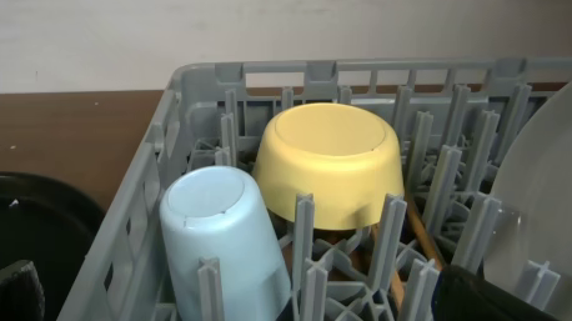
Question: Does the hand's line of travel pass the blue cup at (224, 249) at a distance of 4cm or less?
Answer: no

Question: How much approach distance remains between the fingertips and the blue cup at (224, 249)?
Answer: approximately 96mm

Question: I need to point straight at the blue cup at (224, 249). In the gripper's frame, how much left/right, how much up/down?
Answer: left 4mm and down 71mm

